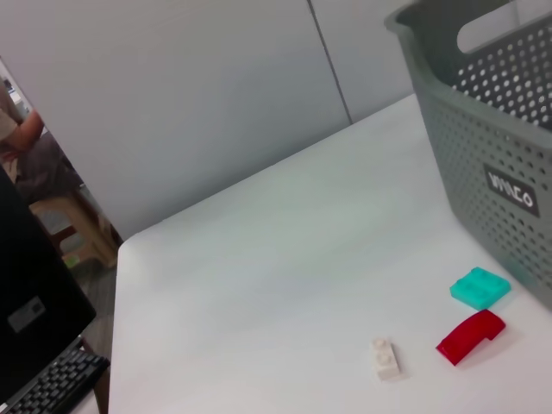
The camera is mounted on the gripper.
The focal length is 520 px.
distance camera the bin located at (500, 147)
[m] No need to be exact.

0.31 m

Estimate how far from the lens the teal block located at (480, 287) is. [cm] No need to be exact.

40 cm

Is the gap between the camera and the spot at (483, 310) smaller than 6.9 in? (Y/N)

N

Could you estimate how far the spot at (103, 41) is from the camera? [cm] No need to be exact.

65 cm

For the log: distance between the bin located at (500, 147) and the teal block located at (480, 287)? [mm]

129 mm

